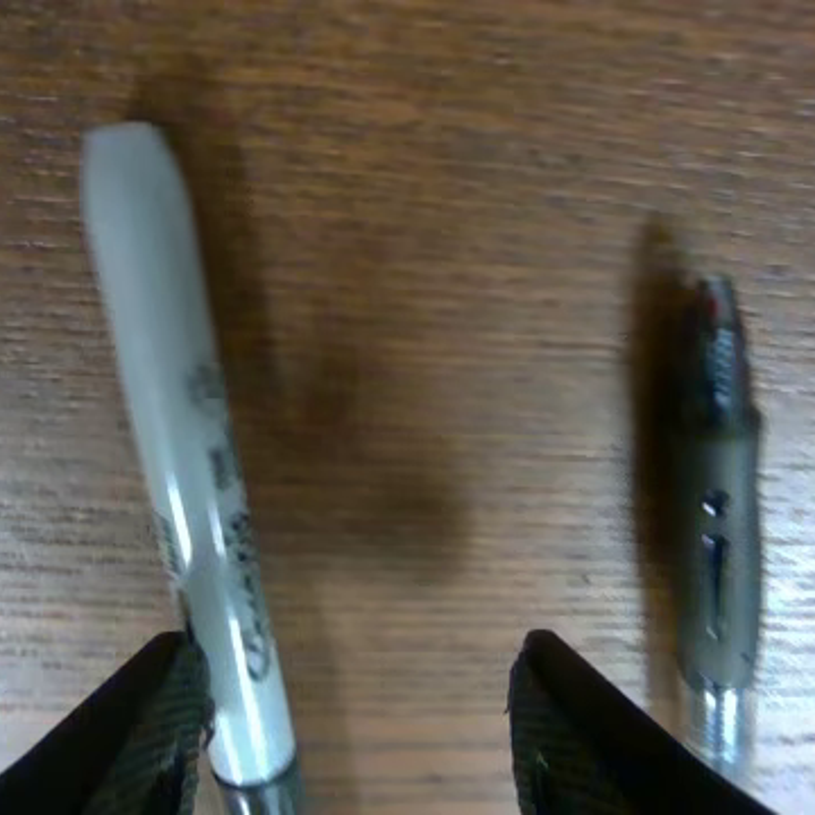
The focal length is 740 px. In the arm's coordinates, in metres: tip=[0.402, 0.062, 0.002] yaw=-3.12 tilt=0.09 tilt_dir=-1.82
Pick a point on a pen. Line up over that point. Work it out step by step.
Pen: pixel (718, 419)
Spot straight below the gripper: (362, 611)
Gap right in the picture ≈ 0.042 m
Gap up in the picture ≈ 0.034 m
Picture right, in the arm's axes = (cos(yaw), sin(yaw)) = (cos(-3.12), sin(-3.12)) = (-1.000, -0.022)
Picture up, in the arm's axes = (-sin(yaw), cos(yaw)) = (0.022, -1.000)
Move = gap right × picture right + gap up × picture up = 0.042 × (-1.000, -0.022) + 0.034 × (0.022, -1.000) = (-0.041, -0.035) m
New position = tip + move = (0.402, 0.062) + (-0.041, -0.035) = (0.361, 0.027) m
Distance to move = √((-0.041)² + (-0.035)²) = 0.054 m
Lined up already (within 0.02 m)? 0.054 ≥ 0.02, so no
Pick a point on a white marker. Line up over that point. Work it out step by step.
White marker: pixel (134, 191)
Spot straight below the gripper: (362, 611)
Gap right in the picture ≈ -0.025 m
Gap up in the picture ≈ 0.060 m
Picture right, in the arm's axes = (cos(yaw), sin(yaw)) = (cos(-3.12), sin(-3.12)) = (-1.000, -0.022)
Picture up, in the arm's axes = (-sin(yaw), cos(yaw)) = (0.022, -1.000)
Move = gap right × picture right + gap up × picture up = -0.025 × (-1.000, -0.022) + 0.060 × (0.022, -1.000) = (0.026, -0.059) m
New position = tip + move = (0.402, 0.062) + (0.026, -0.059) = (0.428, 0.003) m
Distance to move = √(0.026² + (-0.059)²) = 0.064 m
Lined up already (within 0.02 m)? 0.064 ≥ 0.02, so no
